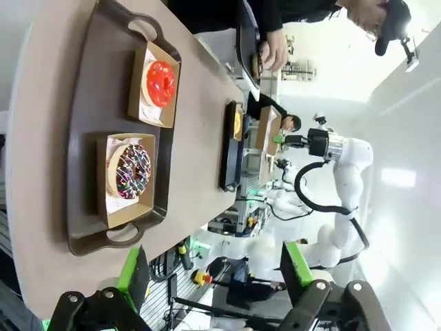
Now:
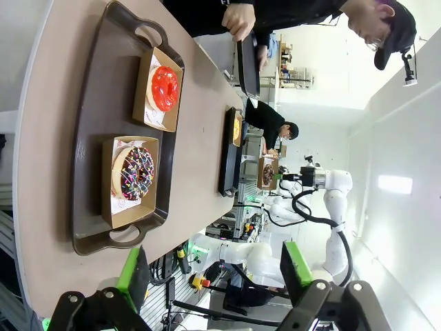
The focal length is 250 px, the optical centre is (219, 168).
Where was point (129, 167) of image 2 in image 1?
[125, 165]
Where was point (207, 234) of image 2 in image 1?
[209, 228]
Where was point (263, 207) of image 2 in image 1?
[266, 201]
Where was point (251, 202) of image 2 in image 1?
[253, 196]
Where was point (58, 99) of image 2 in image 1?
[50, 98]
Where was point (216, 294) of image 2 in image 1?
[219, 289]
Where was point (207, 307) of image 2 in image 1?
[210, 303]
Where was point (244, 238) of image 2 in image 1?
[247, 232]
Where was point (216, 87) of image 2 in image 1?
[215, 81]
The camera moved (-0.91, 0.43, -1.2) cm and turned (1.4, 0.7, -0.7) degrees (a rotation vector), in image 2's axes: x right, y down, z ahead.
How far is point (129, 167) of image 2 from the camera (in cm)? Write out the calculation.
Match in image 1: (125, 165)
Lens distortion: too large to triangulate
Depth by eye ~ 38.7 cm
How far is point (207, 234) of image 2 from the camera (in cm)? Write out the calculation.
Match in image 1: (209, 228)
Lens distortion: small
Corrected for the turn = (209, 228) rotated by (-1.4, -0.7, 0.7) degrees = (205, 234)
Parallax in x = 205 - 207 = -2 px, too small to triangulate
Depth by eye ~ 281.1 cm
